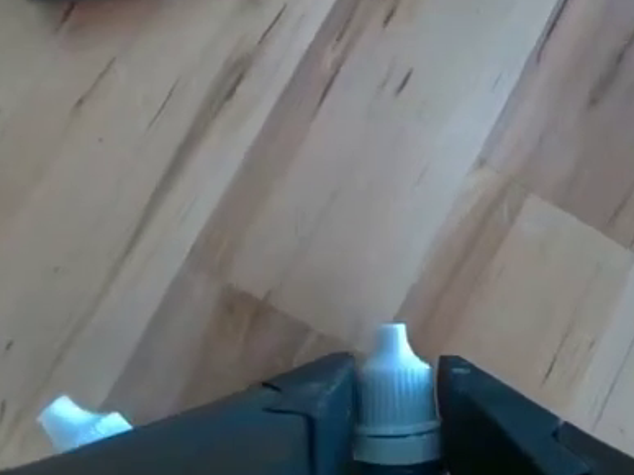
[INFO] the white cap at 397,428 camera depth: 90 millimetres
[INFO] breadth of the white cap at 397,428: 13 millimetres
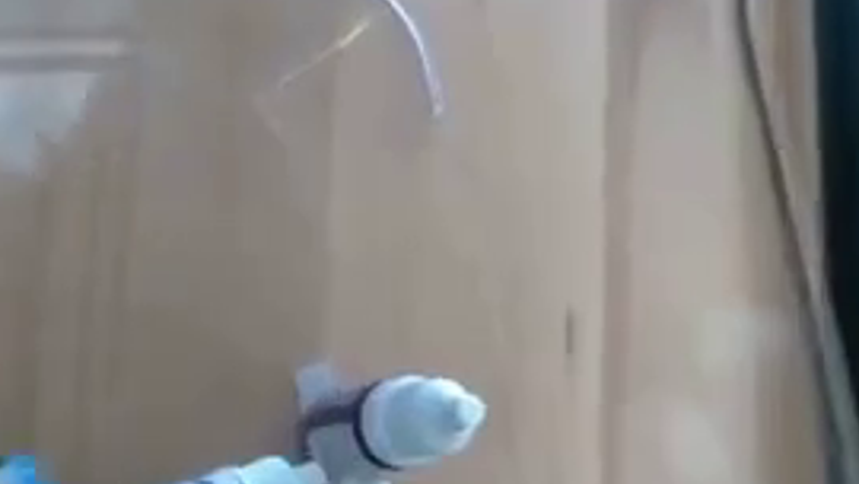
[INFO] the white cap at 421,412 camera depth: 214 millimetres
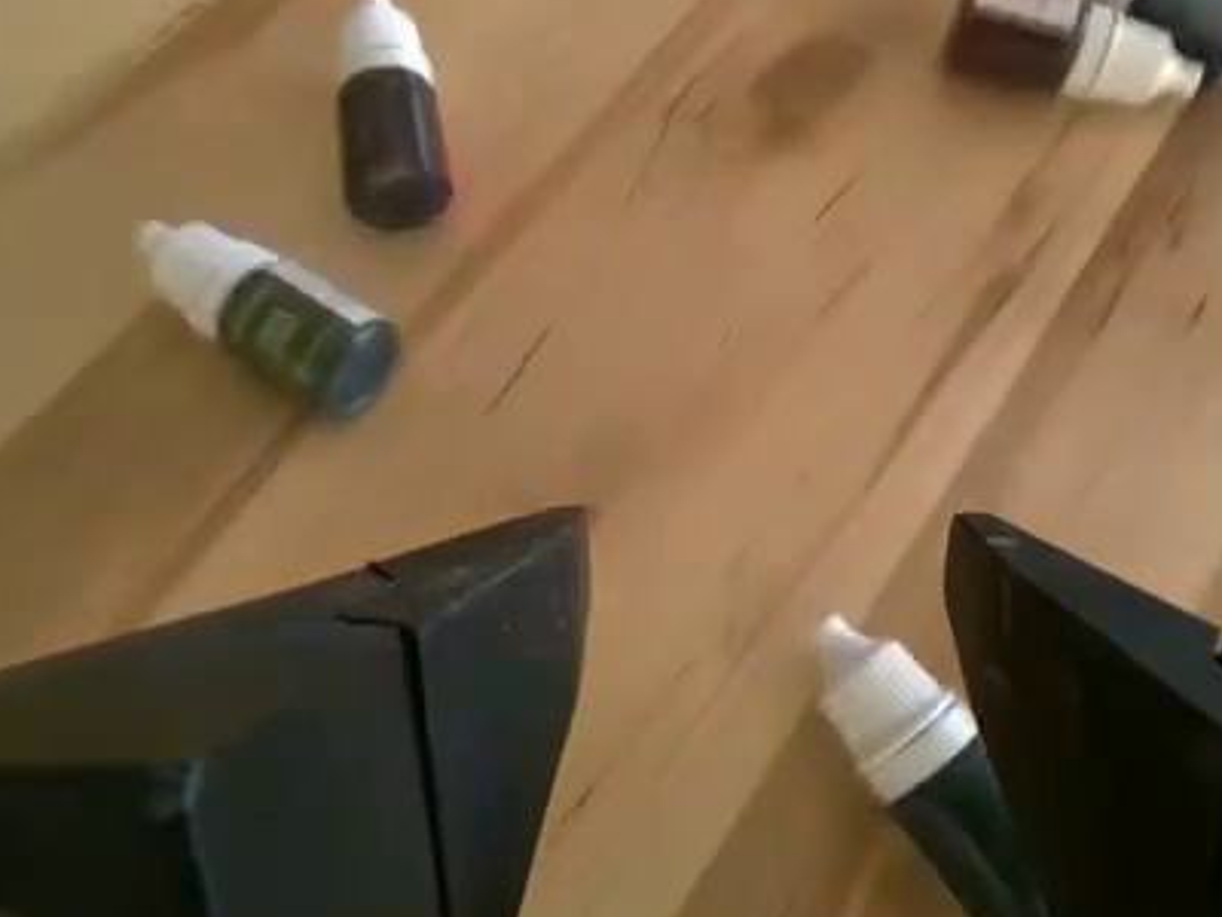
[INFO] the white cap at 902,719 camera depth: 142 millimetres
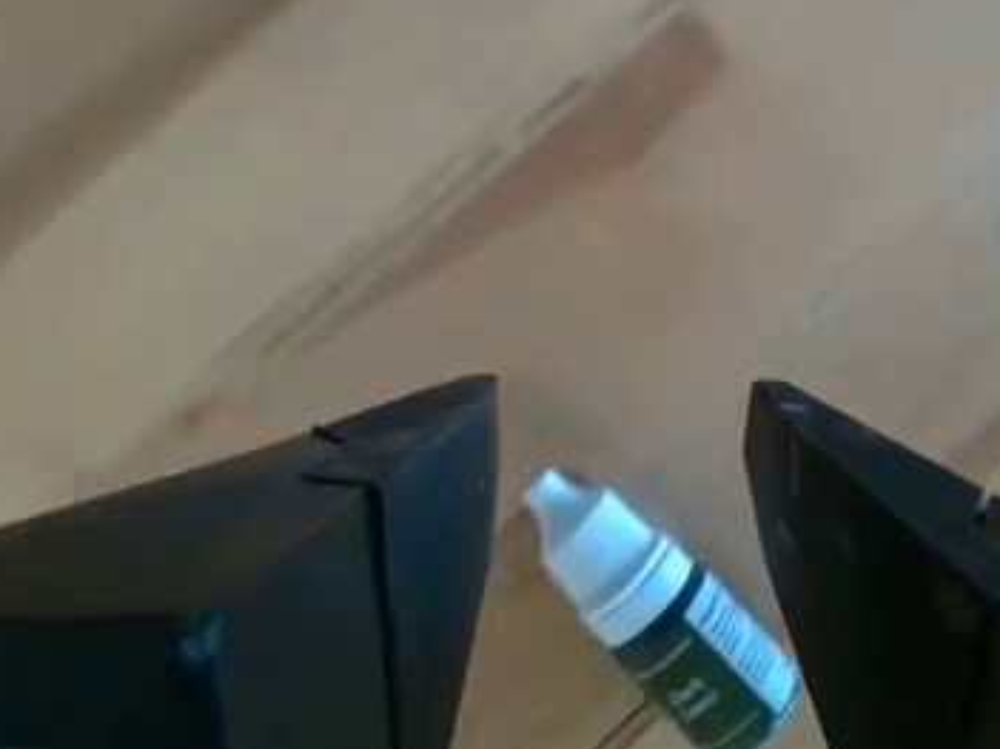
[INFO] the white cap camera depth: 132 millimetres
